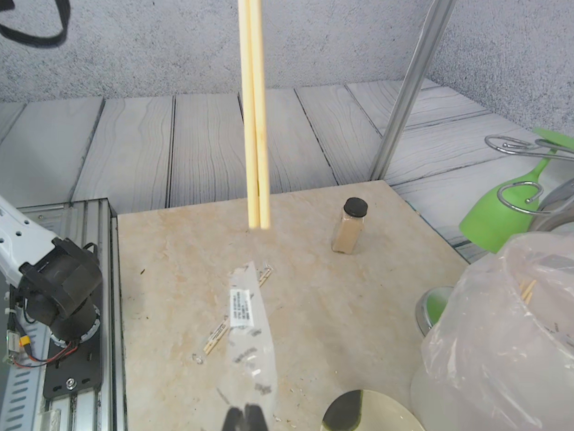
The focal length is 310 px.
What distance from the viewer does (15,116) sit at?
0.488 meters

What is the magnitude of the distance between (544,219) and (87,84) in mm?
705

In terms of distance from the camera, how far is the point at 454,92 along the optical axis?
28.77 inches

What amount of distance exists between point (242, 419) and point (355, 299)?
51.6 cm

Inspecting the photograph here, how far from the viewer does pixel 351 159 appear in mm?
859

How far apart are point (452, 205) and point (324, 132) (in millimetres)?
327

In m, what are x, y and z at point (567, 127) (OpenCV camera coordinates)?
(0.453, -0.131, 0.587)

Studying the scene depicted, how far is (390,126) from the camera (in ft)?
2.726

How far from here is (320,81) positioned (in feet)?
2.280

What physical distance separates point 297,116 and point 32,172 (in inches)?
21.66

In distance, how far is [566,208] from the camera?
1.357 ft

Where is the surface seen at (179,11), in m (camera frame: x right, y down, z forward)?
(-0.177, -0.307, 0.507)

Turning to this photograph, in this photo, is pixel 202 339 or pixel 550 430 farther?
pixel 202 339

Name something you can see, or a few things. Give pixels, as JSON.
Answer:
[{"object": "sleeve", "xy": [248, 325]}, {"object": "chopsticks", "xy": [253, 83]}]

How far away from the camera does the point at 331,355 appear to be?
1.584 feet

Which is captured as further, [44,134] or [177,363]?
[44,134]

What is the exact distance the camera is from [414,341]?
53.6 cm
